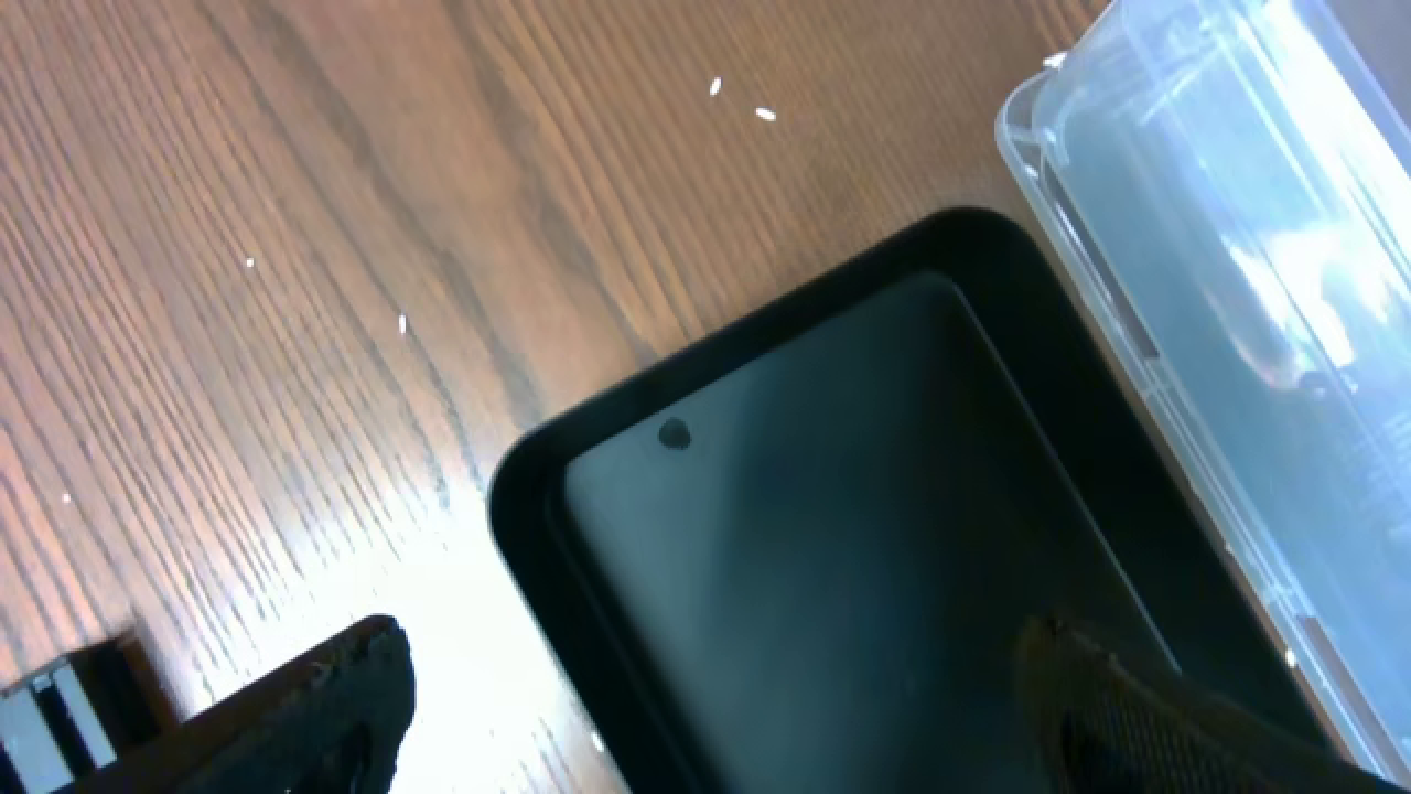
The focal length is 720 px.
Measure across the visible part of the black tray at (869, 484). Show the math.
Real size ≈ 19.5 cm
Edges: (614, 755), (1161, 463)
Size in the image = sqrt((1161 - 614)^2 + (755 - 463)^2) = 620 px
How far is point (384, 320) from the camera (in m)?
0.25
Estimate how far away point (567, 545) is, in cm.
24.6
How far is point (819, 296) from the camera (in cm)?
23.4
